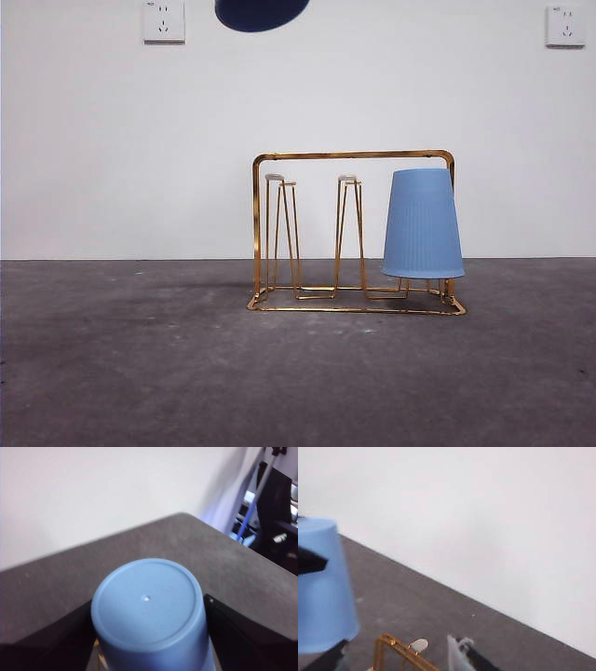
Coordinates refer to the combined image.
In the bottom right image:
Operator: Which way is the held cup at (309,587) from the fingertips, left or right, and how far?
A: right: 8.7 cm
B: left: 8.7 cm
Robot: B
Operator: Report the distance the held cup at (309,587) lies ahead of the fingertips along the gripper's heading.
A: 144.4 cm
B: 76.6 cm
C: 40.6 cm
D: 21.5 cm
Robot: D
